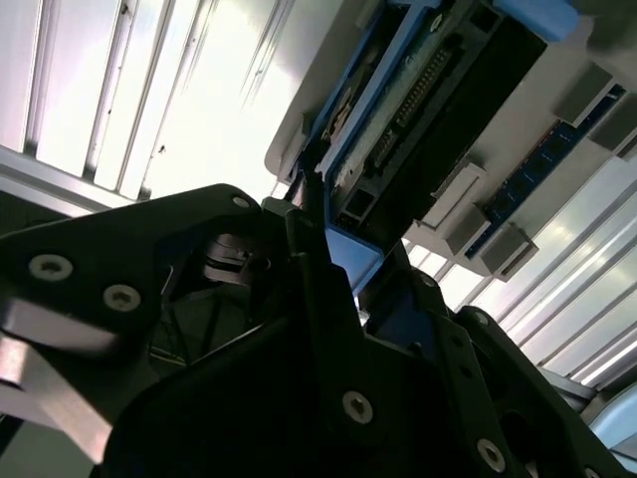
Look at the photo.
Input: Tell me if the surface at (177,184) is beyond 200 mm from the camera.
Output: Yes
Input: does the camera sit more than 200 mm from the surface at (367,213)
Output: No
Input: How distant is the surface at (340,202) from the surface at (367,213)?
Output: Around 9 mm, point to point.
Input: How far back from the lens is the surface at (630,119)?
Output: Roughly 239 mm from the viewpoint.
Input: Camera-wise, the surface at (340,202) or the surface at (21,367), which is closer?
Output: The surface at (21,367), it seems.
